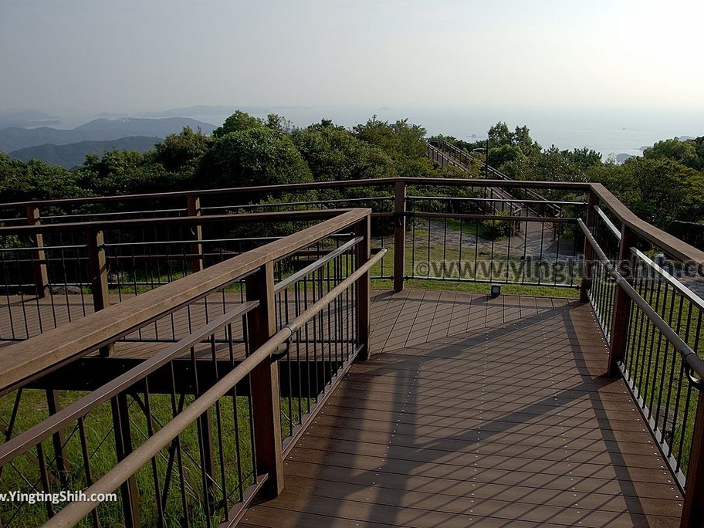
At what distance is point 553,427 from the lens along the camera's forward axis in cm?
356

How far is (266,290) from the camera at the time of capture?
255 cm

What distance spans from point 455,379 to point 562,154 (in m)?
28.6

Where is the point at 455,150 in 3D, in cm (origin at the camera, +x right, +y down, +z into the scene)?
(715, -779, 3907)

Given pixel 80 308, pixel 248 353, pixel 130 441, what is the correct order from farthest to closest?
pixel 80 308, pixel 248 353, pixel 130 441

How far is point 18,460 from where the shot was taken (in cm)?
637

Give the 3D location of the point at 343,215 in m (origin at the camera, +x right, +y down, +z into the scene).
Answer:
(-0.06, -0.32, 3.70)

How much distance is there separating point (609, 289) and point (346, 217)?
252 cm

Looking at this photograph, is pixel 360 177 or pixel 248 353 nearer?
pixel 248 353

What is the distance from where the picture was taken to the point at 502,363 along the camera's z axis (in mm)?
4590

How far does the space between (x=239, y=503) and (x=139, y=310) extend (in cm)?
147

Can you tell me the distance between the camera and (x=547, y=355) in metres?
4.73

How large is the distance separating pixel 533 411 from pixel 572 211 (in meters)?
16.3

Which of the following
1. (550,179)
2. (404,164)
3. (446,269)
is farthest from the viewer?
(550,179)

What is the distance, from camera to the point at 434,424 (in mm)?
3613

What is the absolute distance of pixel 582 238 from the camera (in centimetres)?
1482

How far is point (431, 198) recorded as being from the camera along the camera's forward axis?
620 centimetres

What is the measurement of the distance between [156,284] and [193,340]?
7.61 metres

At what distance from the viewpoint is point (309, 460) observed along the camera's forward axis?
10.4 feet

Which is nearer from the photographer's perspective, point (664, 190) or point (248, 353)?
point (248, 353)

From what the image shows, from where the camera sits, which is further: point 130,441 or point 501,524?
point 501,524

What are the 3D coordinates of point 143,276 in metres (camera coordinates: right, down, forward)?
(-4.68, 0.29, 12.66)

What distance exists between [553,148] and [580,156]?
10.9 metres
